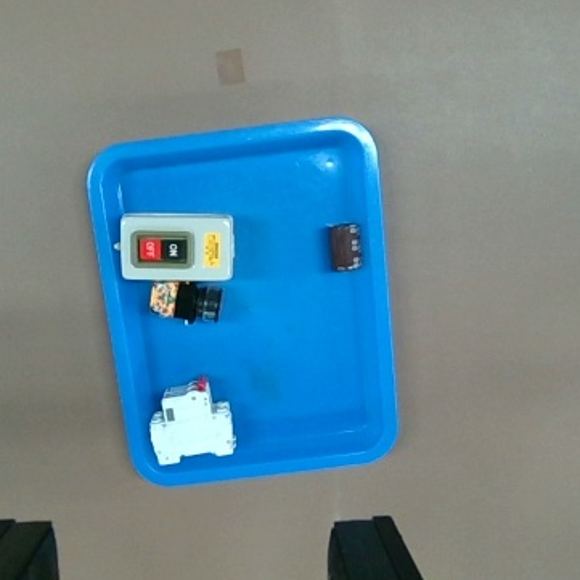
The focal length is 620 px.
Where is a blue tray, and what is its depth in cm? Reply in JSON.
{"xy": [298, 351], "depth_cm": 61.8}
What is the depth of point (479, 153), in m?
0.582
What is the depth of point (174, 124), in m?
0.574
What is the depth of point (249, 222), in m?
0.592
